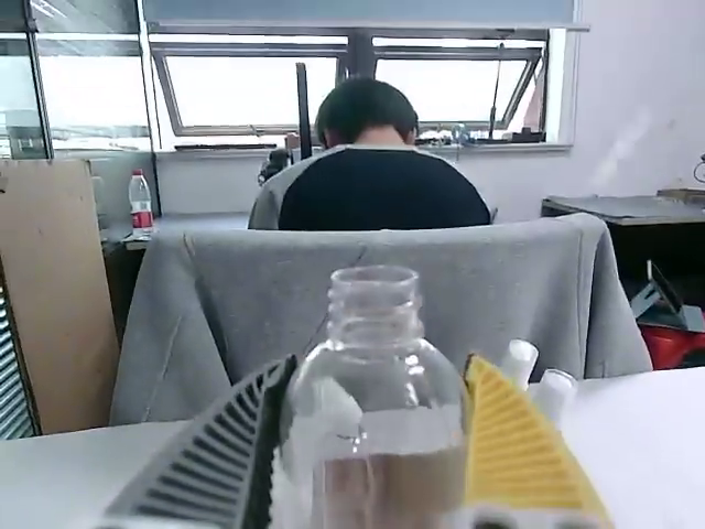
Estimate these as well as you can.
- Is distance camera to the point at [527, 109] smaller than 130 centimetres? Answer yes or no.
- No.
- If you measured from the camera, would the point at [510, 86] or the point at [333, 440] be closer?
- The point at [333, 440].
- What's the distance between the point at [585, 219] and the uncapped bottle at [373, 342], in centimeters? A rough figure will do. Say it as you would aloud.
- Forty-six centimetres.
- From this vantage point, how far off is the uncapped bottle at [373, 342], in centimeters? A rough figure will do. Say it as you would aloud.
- Ten centimetres.
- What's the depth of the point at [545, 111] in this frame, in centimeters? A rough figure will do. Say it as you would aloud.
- Two hundred fifteen centimetres.
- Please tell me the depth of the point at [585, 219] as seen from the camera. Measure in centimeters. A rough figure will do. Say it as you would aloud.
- Fifty centimetres.
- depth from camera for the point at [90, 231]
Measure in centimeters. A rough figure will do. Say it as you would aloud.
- One hundred four centimetres.
